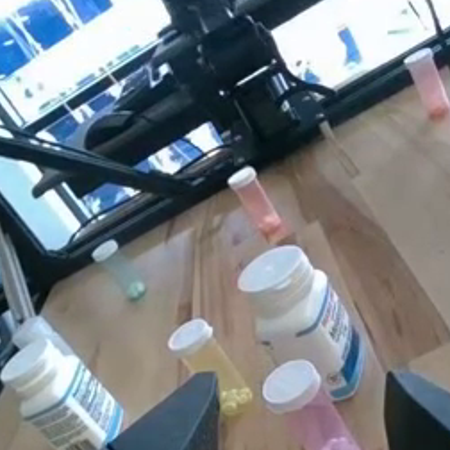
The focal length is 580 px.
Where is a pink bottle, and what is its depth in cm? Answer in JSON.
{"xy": [299, 399], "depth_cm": 25.2}
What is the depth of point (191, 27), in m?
0.643
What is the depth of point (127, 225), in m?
0.763
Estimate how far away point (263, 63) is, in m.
0.674
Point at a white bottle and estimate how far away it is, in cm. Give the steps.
Location: (72, 409)
Edge pixels: (33, 424), (90, 372)
Span in pixels = sqrt((90 - 33)**2 + (424 - 372)**2) = 77 px
Actual span ~ 5.1 cm
Depth = focal length * actual span / span in pixels = 580 * 5.1 / 77 = 38.4 cm
